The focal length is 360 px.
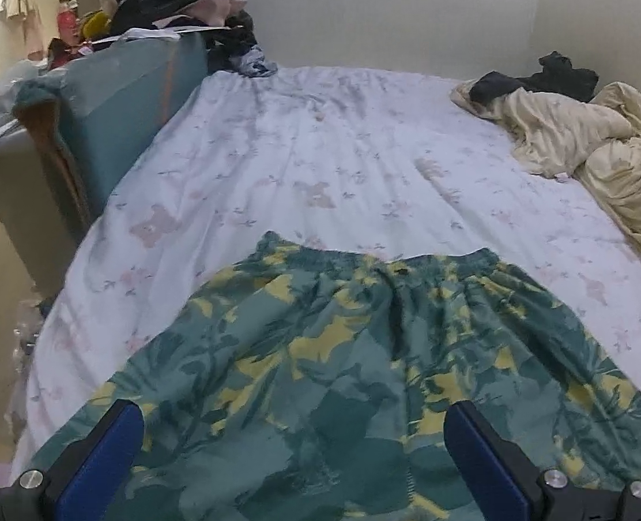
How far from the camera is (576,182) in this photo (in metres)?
0.687

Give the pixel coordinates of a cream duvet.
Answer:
(637,172)

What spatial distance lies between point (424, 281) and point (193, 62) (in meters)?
0.892

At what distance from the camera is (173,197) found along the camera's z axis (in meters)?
0.444

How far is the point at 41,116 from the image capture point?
27.9 centimetres

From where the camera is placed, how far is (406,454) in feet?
0.726

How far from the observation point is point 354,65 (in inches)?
54.68

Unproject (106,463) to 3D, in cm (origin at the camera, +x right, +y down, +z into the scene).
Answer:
(-5.7, 5.3, 7.0)

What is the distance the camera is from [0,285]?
2.986 ft

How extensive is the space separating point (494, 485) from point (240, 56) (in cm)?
134.1

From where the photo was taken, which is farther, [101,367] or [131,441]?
[101,367]

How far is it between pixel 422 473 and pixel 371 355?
106 mm

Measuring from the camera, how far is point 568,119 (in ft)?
2.393

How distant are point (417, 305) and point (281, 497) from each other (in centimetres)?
21.0

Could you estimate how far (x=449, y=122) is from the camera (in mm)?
884

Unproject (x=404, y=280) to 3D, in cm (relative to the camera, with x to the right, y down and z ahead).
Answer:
(8.6, 1.9, 35.7)

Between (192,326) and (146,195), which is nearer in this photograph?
(192,326)
